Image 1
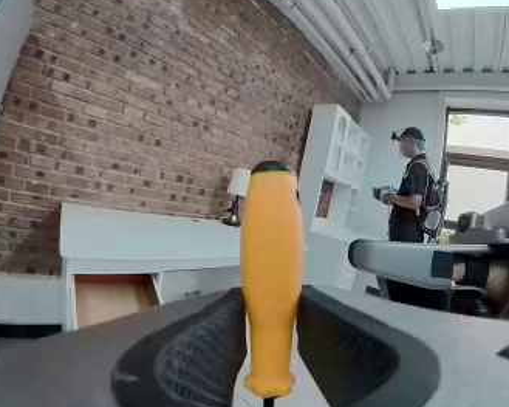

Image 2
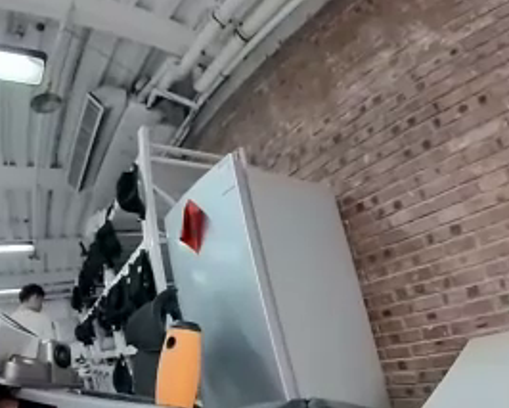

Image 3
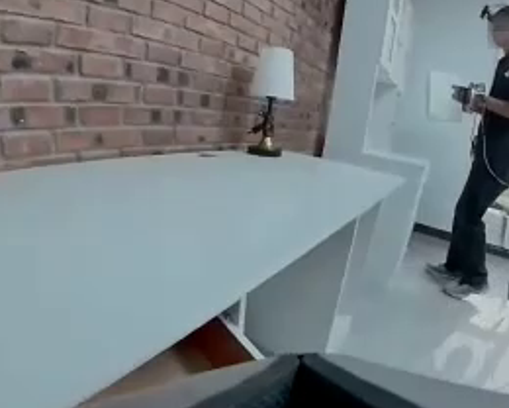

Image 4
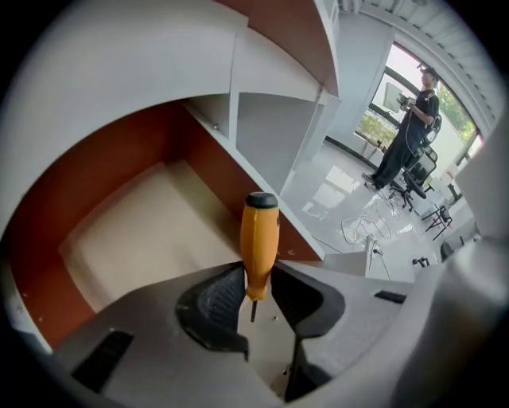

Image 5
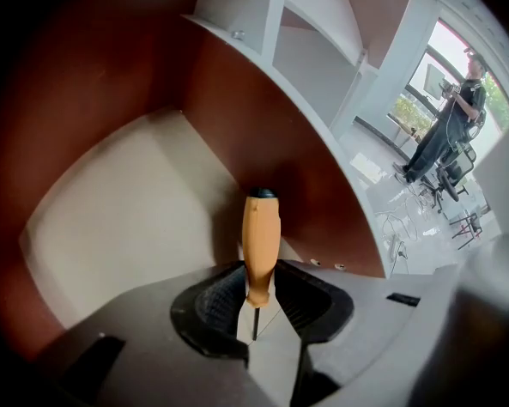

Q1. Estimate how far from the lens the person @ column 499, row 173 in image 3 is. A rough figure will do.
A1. Approx. 4 feet

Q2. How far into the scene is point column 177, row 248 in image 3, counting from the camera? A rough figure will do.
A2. Approx. 1 foot

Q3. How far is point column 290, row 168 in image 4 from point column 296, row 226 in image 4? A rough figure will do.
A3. Approx. 2 feet

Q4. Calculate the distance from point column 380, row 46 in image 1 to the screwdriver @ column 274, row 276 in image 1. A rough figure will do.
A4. Approx. 11 feet

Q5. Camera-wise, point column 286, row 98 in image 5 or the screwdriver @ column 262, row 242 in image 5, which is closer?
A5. Point column 286, row 98 in image 5

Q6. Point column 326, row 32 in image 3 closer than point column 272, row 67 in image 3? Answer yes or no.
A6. No

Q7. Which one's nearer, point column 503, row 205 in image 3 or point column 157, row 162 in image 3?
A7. Point column 157, row 162 in image 3

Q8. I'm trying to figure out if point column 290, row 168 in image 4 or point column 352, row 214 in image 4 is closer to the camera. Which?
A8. Point column 290, row 168 in image 4

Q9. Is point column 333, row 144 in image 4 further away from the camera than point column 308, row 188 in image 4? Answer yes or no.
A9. Yes

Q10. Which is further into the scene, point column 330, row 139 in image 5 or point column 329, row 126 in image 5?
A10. Point column 329, row 126 in image 5

